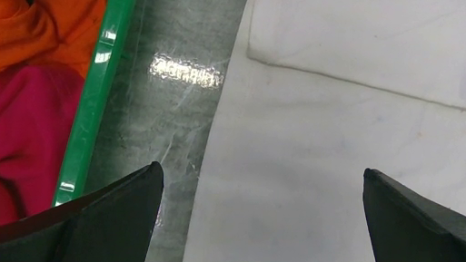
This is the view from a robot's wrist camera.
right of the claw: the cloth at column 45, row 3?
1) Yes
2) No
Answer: 2) No
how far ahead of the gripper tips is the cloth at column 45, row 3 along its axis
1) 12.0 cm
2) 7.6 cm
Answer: 1) 12.0 cm
